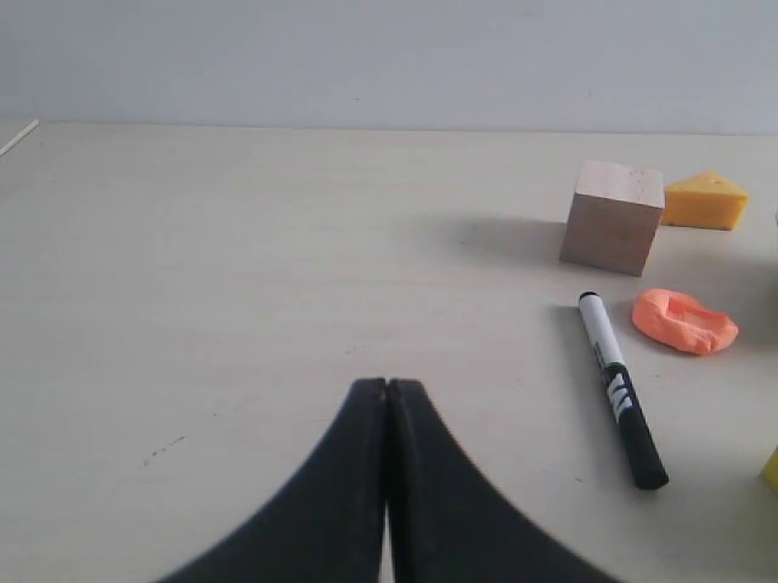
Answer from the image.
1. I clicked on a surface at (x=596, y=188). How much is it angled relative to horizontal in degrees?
approximately 2°
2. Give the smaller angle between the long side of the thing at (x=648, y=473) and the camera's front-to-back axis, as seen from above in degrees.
approximately 1°
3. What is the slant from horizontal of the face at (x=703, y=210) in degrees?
approximately 89°
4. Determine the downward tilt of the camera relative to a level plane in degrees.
approximately 38°
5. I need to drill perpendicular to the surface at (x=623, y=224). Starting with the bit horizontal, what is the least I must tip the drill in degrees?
approximately 0°
